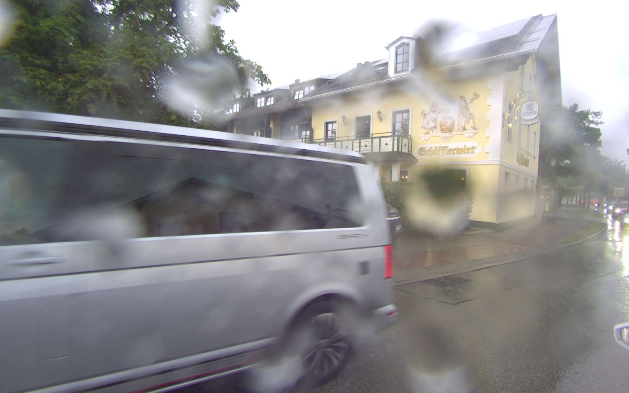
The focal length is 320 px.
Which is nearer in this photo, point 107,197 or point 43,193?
point 43,193

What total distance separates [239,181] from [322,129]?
17868mm

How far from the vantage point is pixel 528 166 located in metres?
20.1

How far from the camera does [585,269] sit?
23.4 feet

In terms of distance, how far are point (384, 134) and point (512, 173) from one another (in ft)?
23.0

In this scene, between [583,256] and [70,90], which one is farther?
[583,256]

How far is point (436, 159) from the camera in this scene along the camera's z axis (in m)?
15.1

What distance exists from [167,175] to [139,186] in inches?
7.5

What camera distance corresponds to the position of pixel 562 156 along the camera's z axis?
25.6 m

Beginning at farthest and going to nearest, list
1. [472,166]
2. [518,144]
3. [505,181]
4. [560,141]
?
[560,141] → [518,144] → [505,181] → [472,166]

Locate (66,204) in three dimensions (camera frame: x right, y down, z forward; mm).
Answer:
(-1413, 31, 1817)

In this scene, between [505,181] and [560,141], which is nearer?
[505,181]

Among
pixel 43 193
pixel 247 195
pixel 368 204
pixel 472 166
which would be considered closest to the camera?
pixel 43 193

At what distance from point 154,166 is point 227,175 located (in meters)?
0.48

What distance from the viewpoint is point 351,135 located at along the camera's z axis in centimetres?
1832

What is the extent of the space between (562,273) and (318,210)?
6.85 metres

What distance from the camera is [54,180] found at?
5.93 ft

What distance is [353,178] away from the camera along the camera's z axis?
2791 millimetres

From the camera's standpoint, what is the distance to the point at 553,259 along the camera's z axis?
8228mm

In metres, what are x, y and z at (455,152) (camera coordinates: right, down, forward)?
(6.28, -2.03, 14.59)

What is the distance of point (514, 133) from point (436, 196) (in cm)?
670

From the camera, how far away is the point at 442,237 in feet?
42.3

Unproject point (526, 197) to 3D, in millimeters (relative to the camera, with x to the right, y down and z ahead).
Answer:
(13172, -73, 20259)
